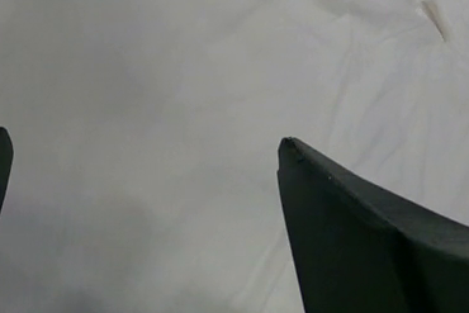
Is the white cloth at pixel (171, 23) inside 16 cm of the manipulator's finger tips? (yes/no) no
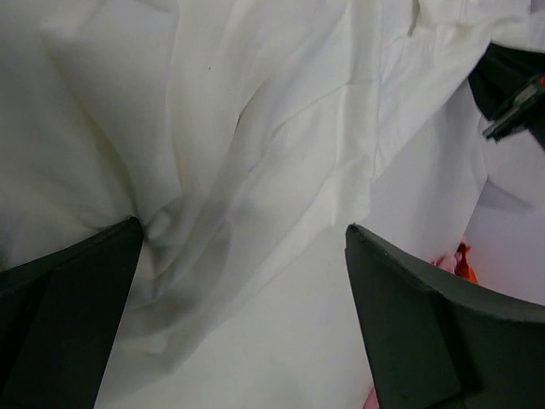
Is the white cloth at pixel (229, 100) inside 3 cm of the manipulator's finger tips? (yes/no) no
